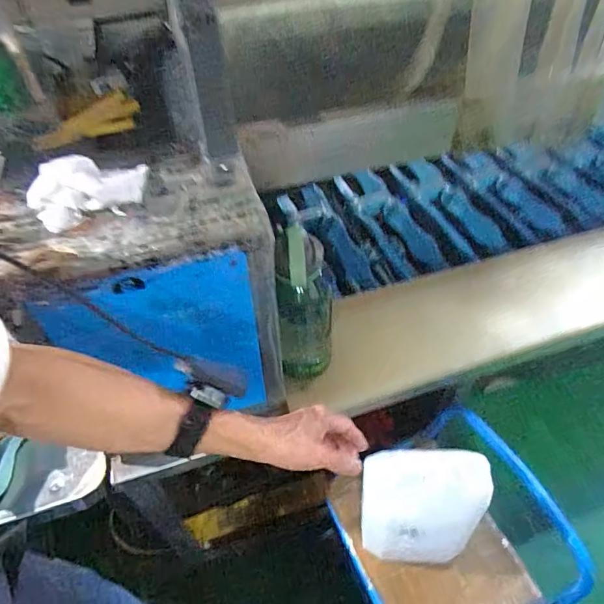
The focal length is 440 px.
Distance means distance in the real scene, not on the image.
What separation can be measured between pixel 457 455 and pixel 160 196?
548mm

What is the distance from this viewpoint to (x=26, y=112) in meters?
0.565

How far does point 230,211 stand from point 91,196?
15.9 cm

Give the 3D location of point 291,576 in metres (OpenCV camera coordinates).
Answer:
(-0.027, 0.721, 1.160)

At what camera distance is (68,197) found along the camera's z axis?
0.500 m

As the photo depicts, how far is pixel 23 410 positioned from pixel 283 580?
41.71 inches

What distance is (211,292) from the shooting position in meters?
0.535

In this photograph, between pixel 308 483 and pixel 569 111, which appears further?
pixel 308 483

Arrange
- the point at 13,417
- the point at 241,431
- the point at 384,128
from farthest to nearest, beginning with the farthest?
1. the point at 384,128
2. the point at 241,431
3. the point at 13,417

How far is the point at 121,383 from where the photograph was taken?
0.376 meters

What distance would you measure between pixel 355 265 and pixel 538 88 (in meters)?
0.694

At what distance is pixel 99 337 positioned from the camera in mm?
521

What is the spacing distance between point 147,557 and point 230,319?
2.999ft

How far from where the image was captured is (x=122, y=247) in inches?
18.01

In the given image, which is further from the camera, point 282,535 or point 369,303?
point 282,535

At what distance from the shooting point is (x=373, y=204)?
1271mm

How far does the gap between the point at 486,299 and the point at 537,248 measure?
209 millimetres

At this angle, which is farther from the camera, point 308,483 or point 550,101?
point 308,483

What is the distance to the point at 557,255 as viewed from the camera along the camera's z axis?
96.9 cm

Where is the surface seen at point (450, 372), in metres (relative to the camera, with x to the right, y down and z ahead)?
(0.271, 0.129, 0.808)

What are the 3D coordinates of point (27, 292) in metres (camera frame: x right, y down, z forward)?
(-0.284, -0.010, 0.457)

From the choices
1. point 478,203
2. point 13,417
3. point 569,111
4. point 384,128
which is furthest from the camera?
point 478,203

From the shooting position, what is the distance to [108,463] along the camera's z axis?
72.2 cm
